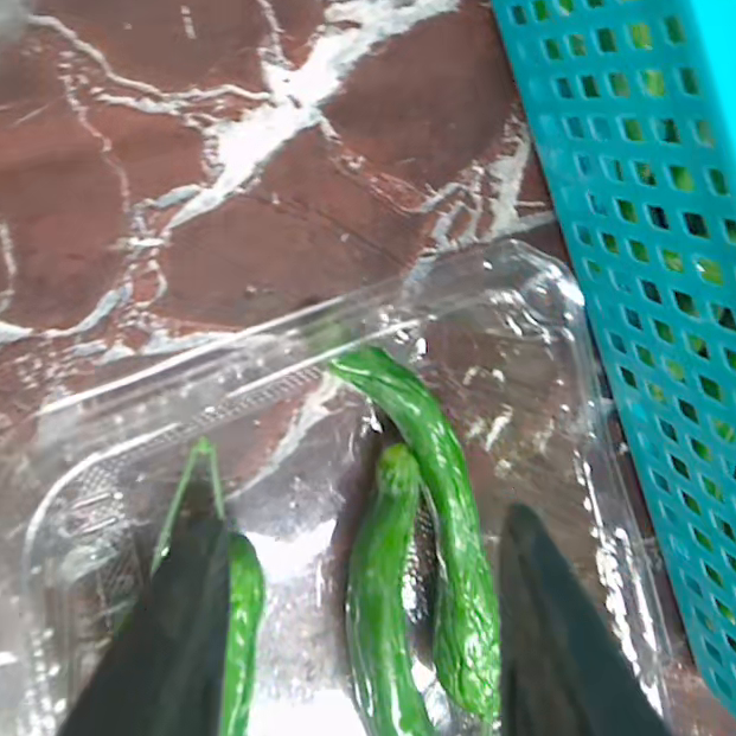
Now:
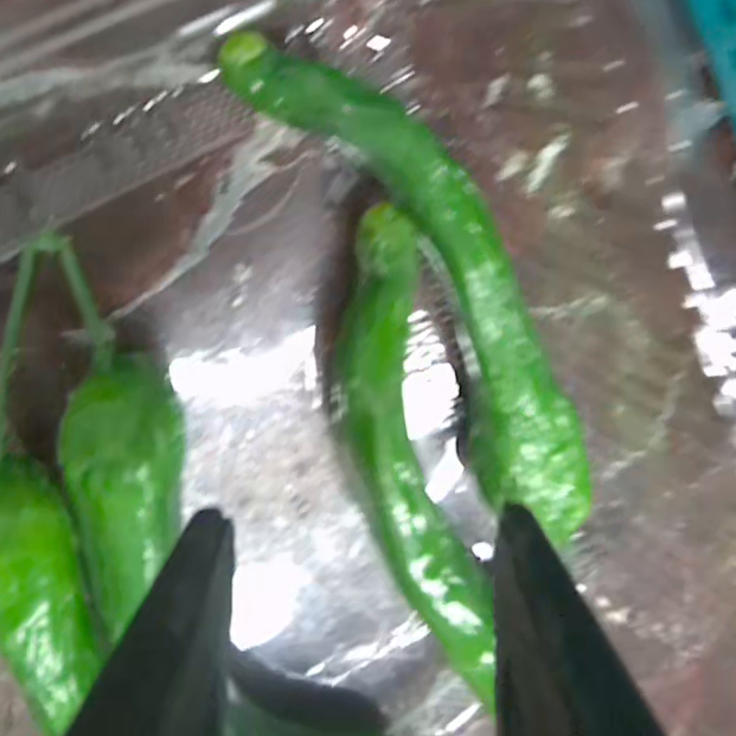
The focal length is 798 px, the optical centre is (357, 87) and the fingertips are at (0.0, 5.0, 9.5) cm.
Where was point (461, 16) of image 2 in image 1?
[455, 326]
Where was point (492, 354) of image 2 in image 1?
[459, 563]
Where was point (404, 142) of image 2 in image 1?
[419, 407]
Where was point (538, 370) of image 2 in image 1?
[487, 578]
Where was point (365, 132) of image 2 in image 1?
[395, 398]
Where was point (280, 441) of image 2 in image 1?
[305, 615]
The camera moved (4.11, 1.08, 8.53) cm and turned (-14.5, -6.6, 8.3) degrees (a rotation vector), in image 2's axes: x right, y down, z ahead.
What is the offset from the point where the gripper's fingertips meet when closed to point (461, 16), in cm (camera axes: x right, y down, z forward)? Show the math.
Same point in image 1: (455, 326)
Lens distortion: small
Without the rotation = (455, 326) rotated by (14.5, 6.6, -8.3) degrees = (563, 98)
Disparity in x = 563 - 461 = 102 px
Pixels from centre = 563 - 357 = 206 px
Depth = (focal length * move right - pixels from centre * move ahead) / disparity = (798 * 4.11 - 206 * 8.53) / 102 = (3279.78 - 1757.18) / 102 = 1522.6 / 102 = 14.9 cm
Right of the camera = (x - centre x) * depth / focal length = (461 - 357) * 14.9 / 798 = 1.9 cm
Down from the camera = (y - centre y) * depth / focal length = (16 - 87) * 14.9 / 798 = -1.3 cm
From the fingertips = (right, down, depth) - fingertips = (1.9, -1.3, 14.9) - (0.0, 5.0, 9.5) = (1.9, -6.3, 5.4) cm
Between the fingers? no
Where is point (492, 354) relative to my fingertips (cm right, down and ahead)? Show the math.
Same point in image 1: (459, 563)
Lens distortion: small
Without the rotation = (459, 563) rotated by (14.5, 6.6, -8.3) degrees = (588, 305)
Disparity in x = 588 - 492 = 96 px
Pixels from centre = 588 - 357 = 231 px
Depth = (focal length * move right - pixels from centre * move ahead) / disparity = (798 * 4.11 - 231 * 8.53) / 96 = (3279.78 - 1970.43) / 96 = 1309.35 / 96 = 13.6 cm
Right of the camera ~ 2.3 cm
Down from the camera ~ 4.3 cm
From the fingertips = (right, down, depth) - fingertips = (2.3, 4.3, 13.6) - (0.0, 5.0, 9.5) = (2.3, -0.7, 4.1) cm
Between the fingers? no
